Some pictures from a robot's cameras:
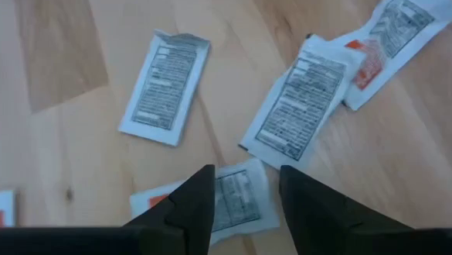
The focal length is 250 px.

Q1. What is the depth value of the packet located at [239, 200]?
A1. 4.3 inches.

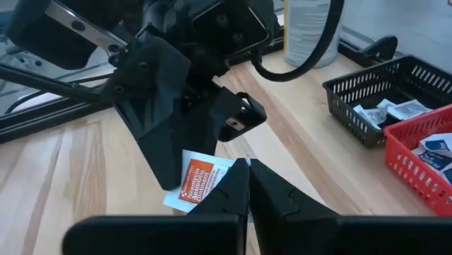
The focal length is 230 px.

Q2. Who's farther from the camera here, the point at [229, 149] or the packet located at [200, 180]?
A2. The point at [229, 149].

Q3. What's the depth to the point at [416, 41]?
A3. 76.7 inches.

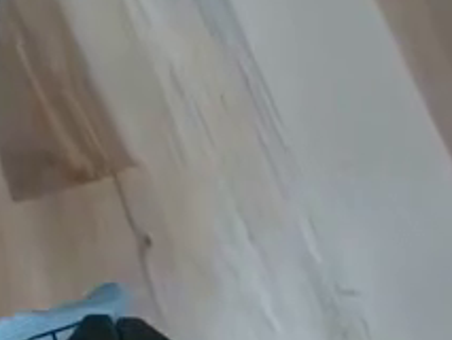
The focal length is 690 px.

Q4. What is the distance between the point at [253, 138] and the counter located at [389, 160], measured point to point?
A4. 1.6 inches.

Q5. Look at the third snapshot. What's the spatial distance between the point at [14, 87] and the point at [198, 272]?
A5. 3.3 inches.

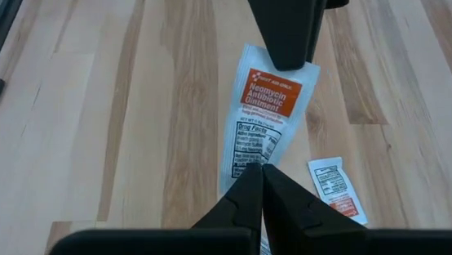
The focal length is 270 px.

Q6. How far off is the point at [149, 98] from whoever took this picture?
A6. 10.8 inches.

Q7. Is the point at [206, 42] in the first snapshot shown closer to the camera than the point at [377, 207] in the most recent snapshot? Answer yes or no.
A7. Yes.

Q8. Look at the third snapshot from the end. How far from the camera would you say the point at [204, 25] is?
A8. 6.2 inches.

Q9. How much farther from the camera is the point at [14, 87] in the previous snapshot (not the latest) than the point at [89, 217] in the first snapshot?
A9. 4.1 inches.

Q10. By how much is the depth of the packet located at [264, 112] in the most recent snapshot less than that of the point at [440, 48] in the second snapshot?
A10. 67.3 inches.

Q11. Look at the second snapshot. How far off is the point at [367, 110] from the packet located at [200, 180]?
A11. 12.7 inches.

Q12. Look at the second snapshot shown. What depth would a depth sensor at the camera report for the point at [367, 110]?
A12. 13.6 inches.

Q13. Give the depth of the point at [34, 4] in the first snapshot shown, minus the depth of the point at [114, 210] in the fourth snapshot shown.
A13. -2.9 inches.

